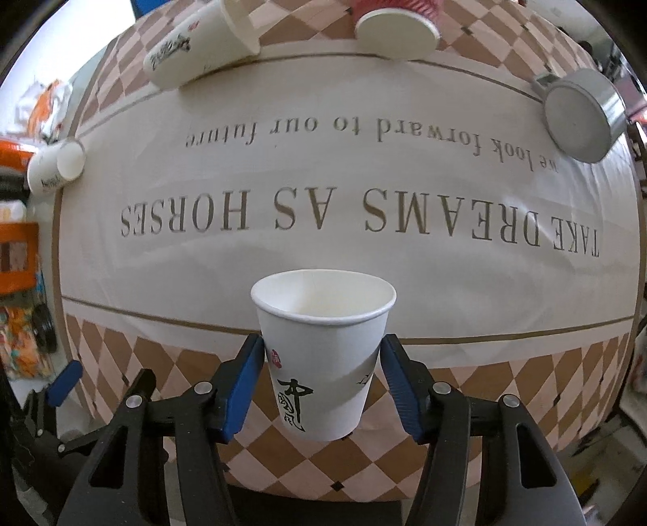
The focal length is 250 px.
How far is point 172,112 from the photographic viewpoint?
163mm

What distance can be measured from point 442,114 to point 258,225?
162 mm

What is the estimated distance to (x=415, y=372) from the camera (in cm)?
8.1

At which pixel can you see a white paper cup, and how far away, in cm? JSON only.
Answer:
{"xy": [324, 355], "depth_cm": 9.5}

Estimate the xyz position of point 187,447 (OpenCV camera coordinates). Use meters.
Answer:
(-0.034, 0.044, 0.046)

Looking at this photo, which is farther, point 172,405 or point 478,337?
point 478,337

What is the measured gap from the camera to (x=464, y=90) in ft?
0.45

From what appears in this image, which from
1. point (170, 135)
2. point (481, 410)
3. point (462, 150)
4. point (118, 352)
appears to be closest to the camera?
point (481, 410)

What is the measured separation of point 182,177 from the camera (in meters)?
0.17

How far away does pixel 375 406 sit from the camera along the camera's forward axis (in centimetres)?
17.0

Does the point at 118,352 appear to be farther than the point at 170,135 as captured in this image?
Yes

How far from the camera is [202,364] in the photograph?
18.2 centimetres

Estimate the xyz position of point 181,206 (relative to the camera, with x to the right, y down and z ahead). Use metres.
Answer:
(-0.110, -0.054, 0.170)

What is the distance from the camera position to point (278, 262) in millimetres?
166

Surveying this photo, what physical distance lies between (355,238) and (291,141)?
8.3 cm

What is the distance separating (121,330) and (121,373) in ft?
0.19

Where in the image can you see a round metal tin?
(578, 115)

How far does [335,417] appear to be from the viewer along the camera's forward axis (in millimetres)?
113

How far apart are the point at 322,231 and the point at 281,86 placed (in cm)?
12.3
